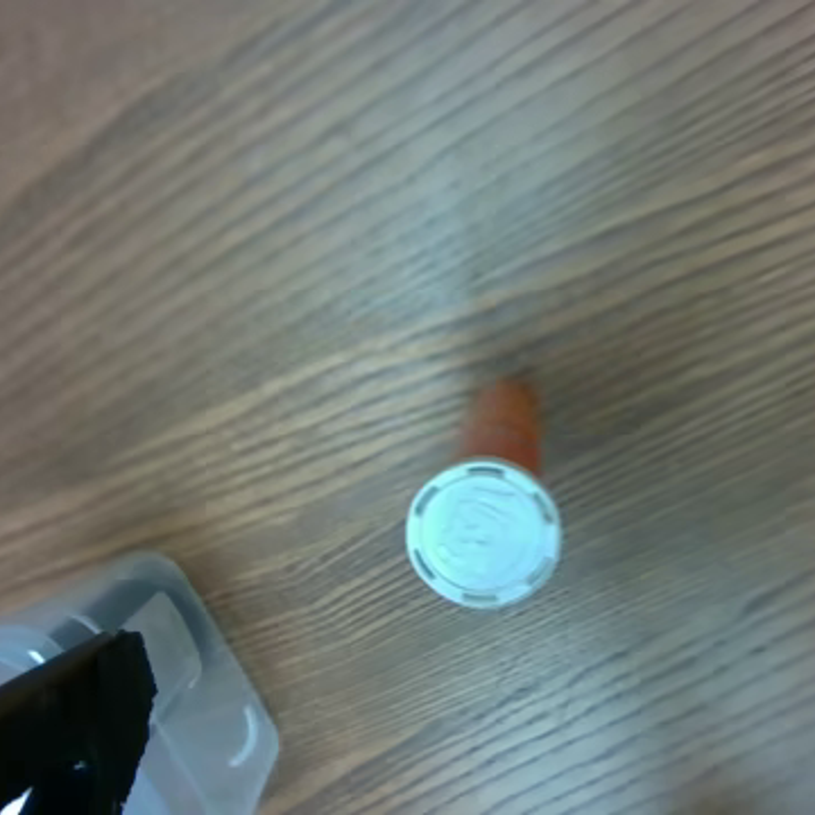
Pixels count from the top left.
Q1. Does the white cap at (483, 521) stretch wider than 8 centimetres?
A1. No.

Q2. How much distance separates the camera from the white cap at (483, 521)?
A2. 16.4 centimetres.

